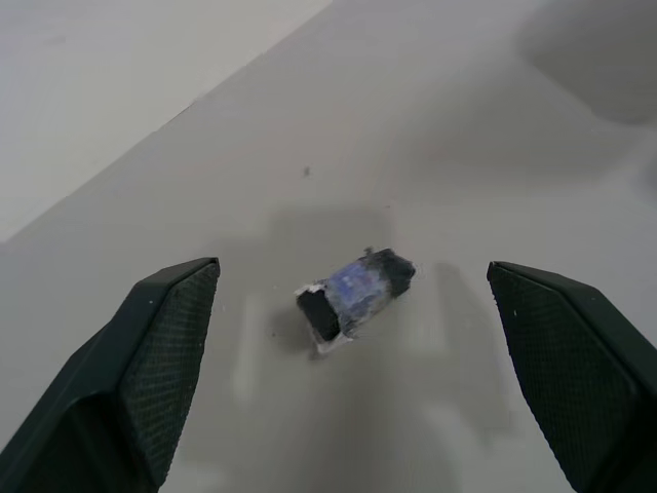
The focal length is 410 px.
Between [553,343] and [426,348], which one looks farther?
[426,348]

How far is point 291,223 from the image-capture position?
175mm

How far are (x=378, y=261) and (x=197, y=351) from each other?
0.072 metres

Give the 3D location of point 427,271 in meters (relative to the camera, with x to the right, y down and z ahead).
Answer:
(0.036, 0.009, 0.148)

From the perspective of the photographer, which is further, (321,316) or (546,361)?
(321,316)

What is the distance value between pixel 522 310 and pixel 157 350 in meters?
0.074

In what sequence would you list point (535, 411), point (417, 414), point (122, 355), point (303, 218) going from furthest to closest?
point (303, 218) > point (417, 414) > point (535, 411) > point (122, 355)

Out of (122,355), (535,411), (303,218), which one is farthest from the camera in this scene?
(303,218)

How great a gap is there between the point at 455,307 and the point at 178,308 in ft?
0.311

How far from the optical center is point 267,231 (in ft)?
0.574

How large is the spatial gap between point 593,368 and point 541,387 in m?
0.017

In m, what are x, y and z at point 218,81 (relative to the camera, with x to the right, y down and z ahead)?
(-0.072, -0.108, 0.262)

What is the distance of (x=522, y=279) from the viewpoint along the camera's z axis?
0.290 feet

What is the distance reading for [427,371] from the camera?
0.419 feet

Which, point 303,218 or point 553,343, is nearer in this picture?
point 553,343

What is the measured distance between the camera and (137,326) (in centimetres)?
6.6

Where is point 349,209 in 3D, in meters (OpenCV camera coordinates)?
(0.009, -0.017, 0.172)

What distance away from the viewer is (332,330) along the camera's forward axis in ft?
0.442

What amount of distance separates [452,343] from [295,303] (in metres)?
0.058

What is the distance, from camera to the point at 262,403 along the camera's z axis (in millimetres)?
130

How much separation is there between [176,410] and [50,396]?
23mm

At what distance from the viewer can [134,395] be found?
0.061 m

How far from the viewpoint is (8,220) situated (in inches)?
9.33
